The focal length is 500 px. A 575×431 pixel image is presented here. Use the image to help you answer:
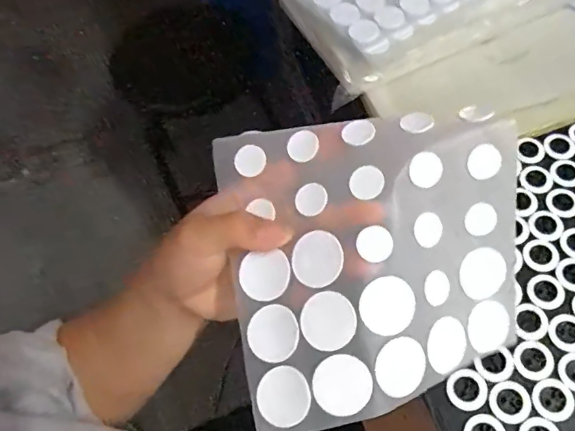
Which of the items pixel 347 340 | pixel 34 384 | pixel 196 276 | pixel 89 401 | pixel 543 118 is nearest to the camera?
pixel 347 340

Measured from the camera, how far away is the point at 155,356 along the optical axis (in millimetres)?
347

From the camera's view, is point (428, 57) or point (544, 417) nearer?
point (544, 417)

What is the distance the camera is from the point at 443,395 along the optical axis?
33.7 cm

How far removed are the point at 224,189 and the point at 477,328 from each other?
0.159 metres

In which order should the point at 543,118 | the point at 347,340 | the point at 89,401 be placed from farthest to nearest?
the point at 543,118 → the point at 89,401 → the point at 347,340

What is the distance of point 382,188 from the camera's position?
0.795 feet

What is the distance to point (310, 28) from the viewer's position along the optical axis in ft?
1.664

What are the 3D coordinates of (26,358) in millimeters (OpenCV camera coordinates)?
(-159, 89, 338)

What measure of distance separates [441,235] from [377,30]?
0.906 feet

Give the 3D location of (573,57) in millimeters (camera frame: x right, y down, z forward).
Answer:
(297, -165, 480)

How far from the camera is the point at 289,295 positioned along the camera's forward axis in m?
0.257

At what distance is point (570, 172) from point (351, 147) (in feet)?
0.870

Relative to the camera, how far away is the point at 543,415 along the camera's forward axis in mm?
320

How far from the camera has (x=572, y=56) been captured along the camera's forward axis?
480 millimetres

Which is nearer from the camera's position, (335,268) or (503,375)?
(335,268)

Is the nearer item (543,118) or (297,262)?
(297,262)

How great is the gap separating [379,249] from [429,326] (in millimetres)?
49

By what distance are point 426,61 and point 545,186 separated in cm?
18.1

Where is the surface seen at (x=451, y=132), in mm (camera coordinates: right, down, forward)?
(83, -42, 242)

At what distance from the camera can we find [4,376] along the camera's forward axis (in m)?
0.301

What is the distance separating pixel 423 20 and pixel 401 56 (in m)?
0.038

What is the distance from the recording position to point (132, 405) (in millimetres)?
373
